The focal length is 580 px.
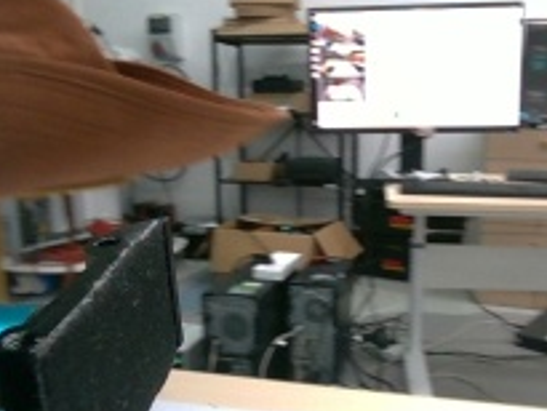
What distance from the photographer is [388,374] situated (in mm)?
1868

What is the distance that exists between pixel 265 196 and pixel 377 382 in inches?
70.84

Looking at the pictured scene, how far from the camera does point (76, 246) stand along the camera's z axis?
9.462ft

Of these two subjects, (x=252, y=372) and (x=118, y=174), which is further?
(x=252, y=372)

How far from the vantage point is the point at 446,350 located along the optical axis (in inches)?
81.68

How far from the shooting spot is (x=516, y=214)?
1342mm

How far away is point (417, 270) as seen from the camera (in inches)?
72.28

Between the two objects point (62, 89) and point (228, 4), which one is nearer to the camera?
point (62, 89)

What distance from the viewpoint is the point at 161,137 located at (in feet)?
0.861

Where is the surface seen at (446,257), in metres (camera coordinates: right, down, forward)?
(0.565, 0.169, 1.827)

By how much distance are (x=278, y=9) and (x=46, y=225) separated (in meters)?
1.607

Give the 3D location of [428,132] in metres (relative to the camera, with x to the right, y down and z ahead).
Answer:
(0.469, -0.221, 1.713)

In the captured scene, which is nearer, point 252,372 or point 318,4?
point 252,372

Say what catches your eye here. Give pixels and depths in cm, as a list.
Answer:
- brim [49,108]: 23.9 cm

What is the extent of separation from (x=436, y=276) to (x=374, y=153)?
1530 mm

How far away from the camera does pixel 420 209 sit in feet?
4.532

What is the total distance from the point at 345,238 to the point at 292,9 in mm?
1248

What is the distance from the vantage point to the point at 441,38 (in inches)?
65.29
